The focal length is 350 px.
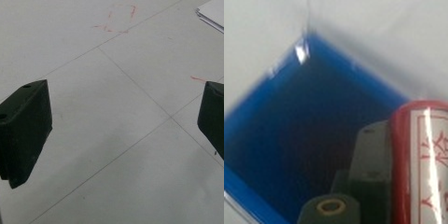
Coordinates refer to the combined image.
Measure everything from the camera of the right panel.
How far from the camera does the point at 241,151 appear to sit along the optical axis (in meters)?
0.17

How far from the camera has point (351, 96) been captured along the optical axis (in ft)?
0.55

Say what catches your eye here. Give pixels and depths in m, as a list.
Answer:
- red stamp (427, 180): 0.085 m
- open blue ink-pad case (286, 138): 0.165 m

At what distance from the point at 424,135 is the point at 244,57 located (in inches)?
5.57

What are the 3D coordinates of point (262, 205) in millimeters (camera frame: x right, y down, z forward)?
(-30, 40, 154)

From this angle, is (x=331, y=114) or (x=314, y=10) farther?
(x=314, y=10)

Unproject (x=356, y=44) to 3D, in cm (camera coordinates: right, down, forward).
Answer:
(1.2, -3.6, 19.4)

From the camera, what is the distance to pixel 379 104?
0.539ft

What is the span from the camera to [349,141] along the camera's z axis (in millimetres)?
159

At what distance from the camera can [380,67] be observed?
186mm

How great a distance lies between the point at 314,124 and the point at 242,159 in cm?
3.5

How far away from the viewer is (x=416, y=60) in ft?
0.60

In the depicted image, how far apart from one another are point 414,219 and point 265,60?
143mm

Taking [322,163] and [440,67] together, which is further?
[440,67]

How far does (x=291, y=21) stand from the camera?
0.21 m

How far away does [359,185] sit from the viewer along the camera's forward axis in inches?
2.90

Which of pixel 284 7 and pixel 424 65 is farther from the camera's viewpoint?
pixel 284 7

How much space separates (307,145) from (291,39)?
0.231 feet
